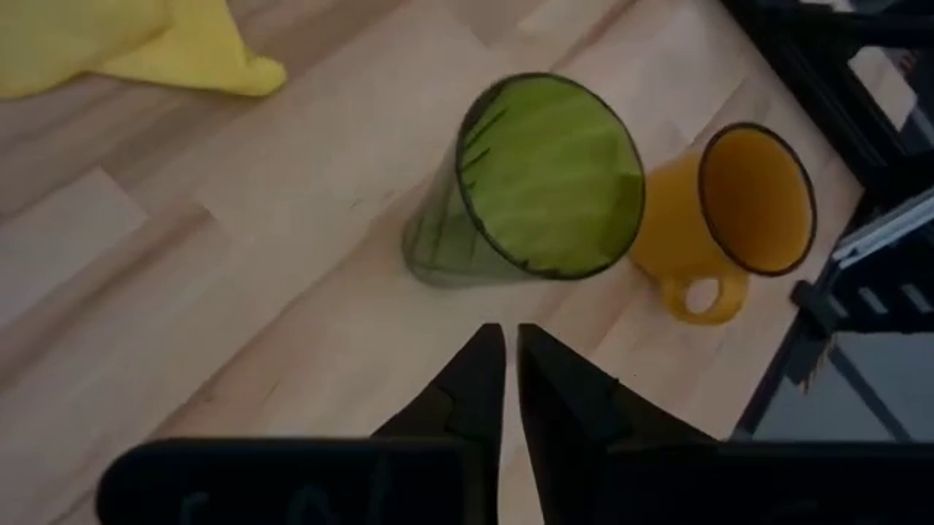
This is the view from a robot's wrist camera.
Work out how far left or right the green tumbler near <527, 184> is from the claw. Round it. Reply in plain English. The horizontal offset in the image from the tool tip to the green tumbler near <527, 184> is 2 centimetres right.
How far must the arm move sideways so the gripper is aligned with the amber mug near <737, 204>? Round it. Reply in plain English. Taken left-right from the claw, the amber mug near <737, 204> is located 20 centimetres right.
